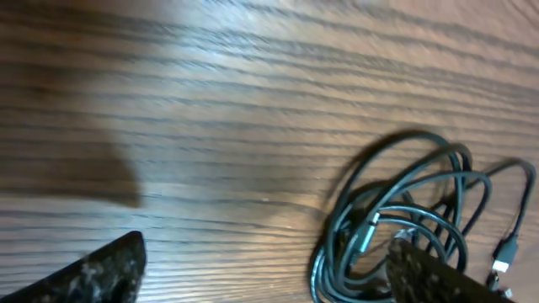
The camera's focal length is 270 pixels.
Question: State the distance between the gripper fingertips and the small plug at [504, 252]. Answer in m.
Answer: 0.320 metres

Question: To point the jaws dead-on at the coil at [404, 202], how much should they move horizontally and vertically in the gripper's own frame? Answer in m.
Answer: 0.081 metres right / 0.027 metres down

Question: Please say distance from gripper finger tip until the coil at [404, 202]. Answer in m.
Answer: 0.107 metres

